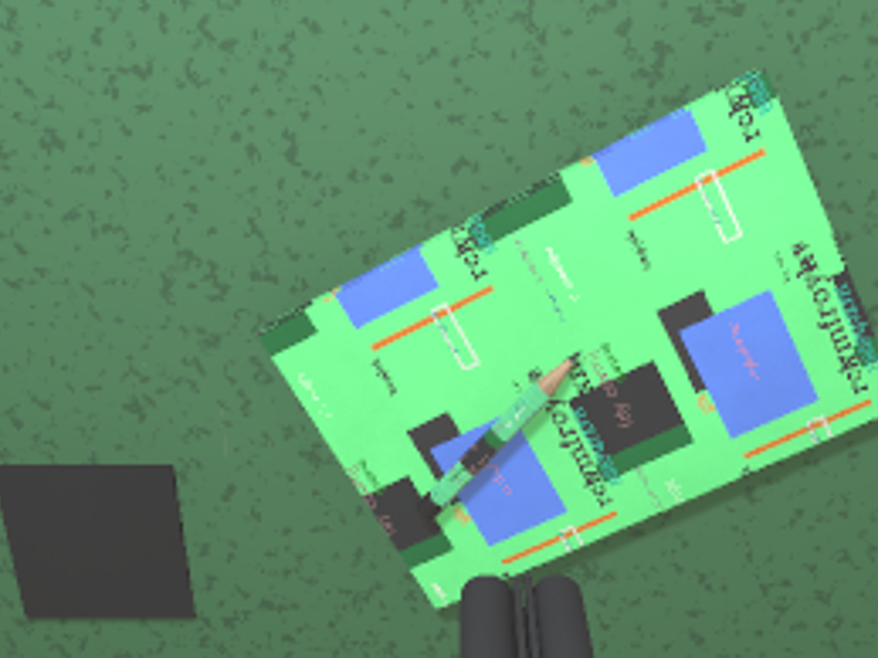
### You're looking through the wrist camera. How would you move to aim straight at the book (inches)? Just the number. Count right and up as positive.
[+2, +1]

### how far ahead along the gripper direction is the tile
(Unit: inches) Just the number.
6

### Is the pencil inside 7 inches of the manipulator's finger tips?
yes

